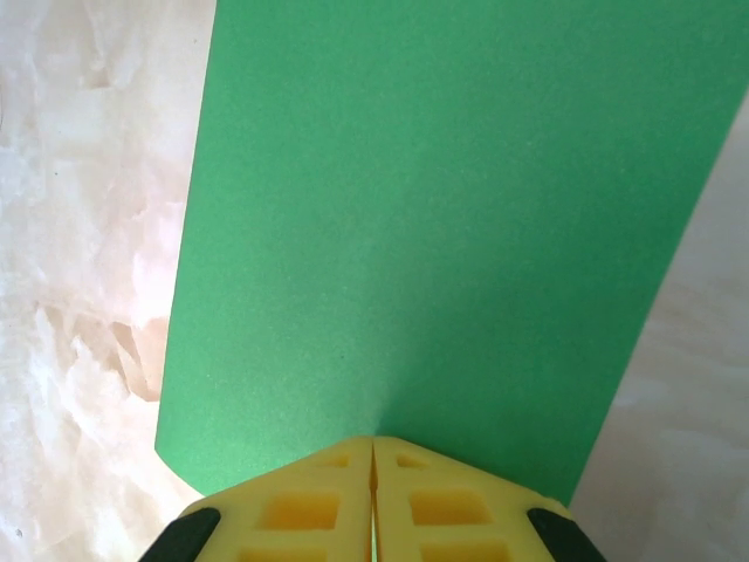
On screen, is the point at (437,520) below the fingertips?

Yes

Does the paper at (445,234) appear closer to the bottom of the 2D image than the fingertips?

No

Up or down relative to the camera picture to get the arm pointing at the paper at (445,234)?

Up

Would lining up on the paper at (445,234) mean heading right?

Yes

